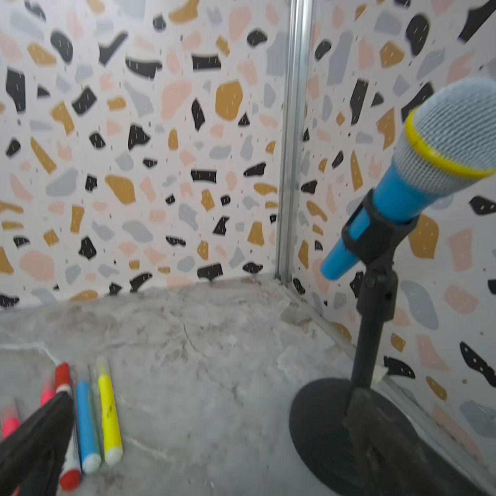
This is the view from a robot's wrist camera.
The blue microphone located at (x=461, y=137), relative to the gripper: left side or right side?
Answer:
Right
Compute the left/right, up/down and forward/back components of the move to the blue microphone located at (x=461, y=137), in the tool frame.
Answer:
Right 12.1 cm; up 7.2 cm; forward 8.3 cm
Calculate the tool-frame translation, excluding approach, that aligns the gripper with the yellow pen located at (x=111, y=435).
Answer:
Left 9.5 cm; down 17.5 cm
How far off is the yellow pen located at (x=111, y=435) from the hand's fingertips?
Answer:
~22.1 cm
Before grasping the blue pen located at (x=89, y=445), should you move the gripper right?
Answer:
No
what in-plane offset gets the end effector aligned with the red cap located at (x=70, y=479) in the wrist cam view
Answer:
Left 11.8 cm; down 17.4 cm
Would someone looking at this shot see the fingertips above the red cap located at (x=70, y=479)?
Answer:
Yes
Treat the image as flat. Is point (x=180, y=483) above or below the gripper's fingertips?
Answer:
Below
